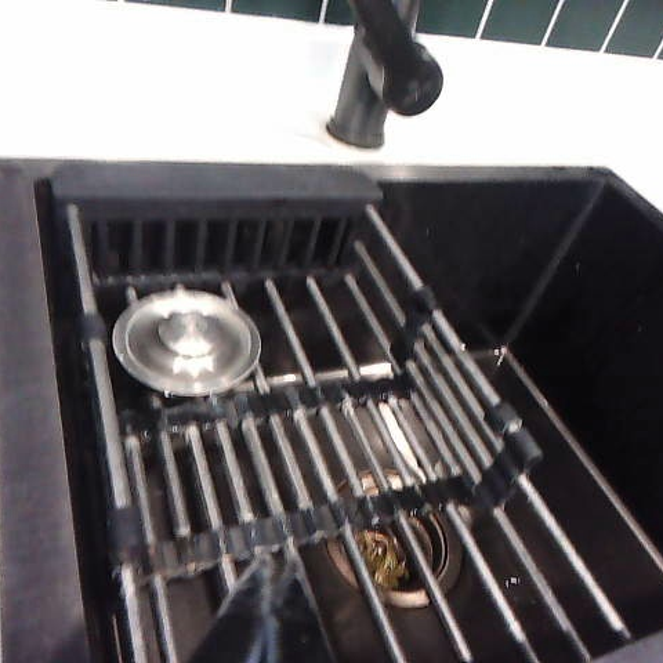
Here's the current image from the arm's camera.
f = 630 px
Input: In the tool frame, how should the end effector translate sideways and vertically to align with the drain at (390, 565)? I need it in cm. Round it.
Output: Right: 5 centimetres, then down: 31 centimetres.
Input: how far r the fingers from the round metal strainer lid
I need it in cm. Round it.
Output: 29 centimetres.
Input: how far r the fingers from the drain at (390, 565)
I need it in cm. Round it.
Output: 42 centimetres.
